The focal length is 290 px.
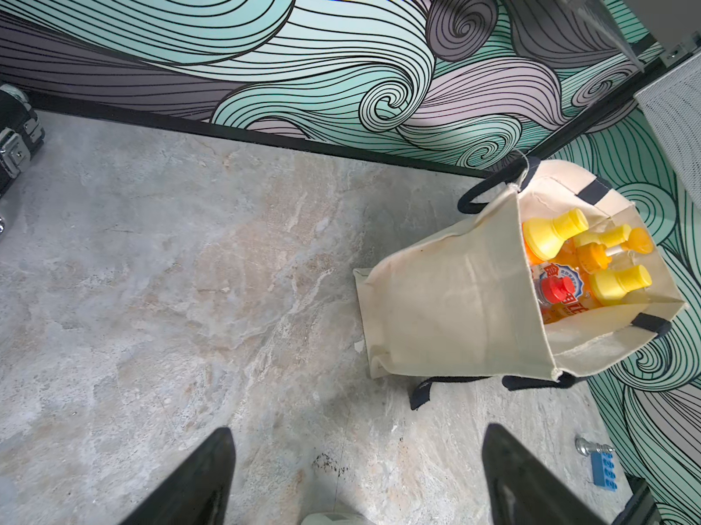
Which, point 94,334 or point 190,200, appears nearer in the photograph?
point 94,334

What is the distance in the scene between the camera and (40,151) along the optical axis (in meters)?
0.328

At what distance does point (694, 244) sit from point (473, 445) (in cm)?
56.5

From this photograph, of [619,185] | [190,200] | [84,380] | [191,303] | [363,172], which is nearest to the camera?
[84,380]

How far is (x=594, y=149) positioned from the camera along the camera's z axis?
0.675 metres

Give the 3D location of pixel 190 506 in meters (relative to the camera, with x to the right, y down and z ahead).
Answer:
(-0.037, 0.054, 0.069)

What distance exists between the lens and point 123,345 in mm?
300

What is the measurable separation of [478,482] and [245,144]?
0.587 meters

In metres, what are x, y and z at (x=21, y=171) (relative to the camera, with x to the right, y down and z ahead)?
(-0.319, -0.083, 0.295)

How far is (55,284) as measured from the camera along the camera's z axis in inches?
11.56

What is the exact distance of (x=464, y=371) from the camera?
0.925ft

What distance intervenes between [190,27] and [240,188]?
174 millimetres

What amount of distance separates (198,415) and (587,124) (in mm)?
911

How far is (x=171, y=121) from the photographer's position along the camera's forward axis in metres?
0.419

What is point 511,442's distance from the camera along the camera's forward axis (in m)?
0.081

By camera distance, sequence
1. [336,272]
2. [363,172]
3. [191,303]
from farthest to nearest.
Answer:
1. [363,172]
2. [336,272]
3. [191,303]

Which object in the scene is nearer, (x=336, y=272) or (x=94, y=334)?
(x=94, y=334)

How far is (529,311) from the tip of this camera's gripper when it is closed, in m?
0.188

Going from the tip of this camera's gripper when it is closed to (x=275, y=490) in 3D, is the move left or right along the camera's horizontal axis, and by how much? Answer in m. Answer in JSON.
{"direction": "left", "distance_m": 0.082}

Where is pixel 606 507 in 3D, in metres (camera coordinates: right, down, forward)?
(0.485, 0.435, 0.533)

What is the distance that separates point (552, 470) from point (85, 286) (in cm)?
72.9

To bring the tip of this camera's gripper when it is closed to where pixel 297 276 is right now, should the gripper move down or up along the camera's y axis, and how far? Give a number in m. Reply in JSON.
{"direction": "up", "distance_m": 0.034}

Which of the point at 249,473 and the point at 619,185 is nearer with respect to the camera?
the point at 249,473

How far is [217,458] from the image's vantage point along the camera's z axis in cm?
8.1

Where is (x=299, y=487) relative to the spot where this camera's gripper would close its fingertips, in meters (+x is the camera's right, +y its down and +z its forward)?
(-0.059, 0.182, 0.230)

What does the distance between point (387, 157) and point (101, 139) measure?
18.01 inches

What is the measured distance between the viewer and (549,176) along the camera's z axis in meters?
0.365
